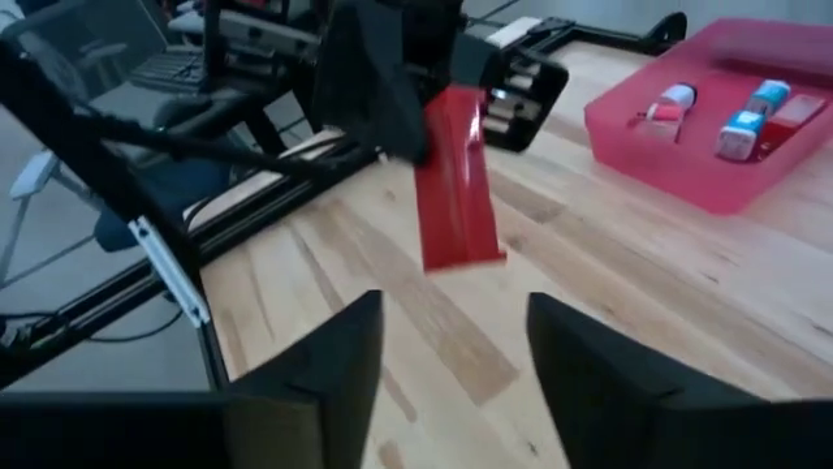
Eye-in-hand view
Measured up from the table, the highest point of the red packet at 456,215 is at 0.275 m.
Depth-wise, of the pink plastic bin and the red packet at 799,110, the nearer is the red packet.
